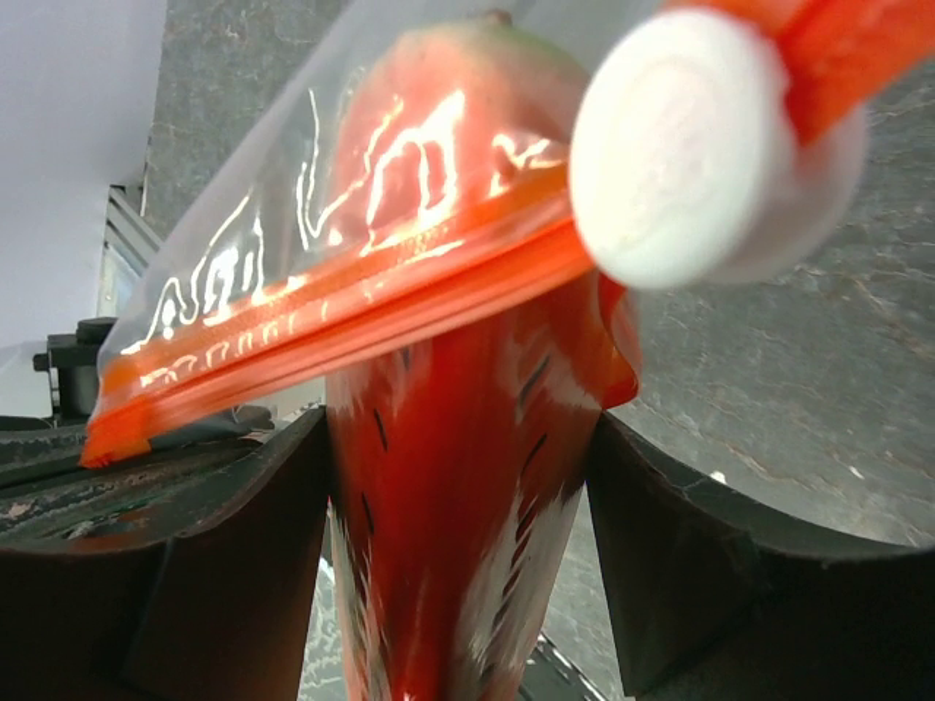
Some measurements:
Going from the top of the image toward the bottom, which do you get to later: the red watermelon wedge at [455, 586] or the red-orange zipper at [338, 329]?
The red watermelon wedge.
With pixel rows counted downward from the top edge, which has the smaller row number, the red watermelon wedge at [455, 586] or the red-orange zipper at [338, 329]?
The red-orange zipper.
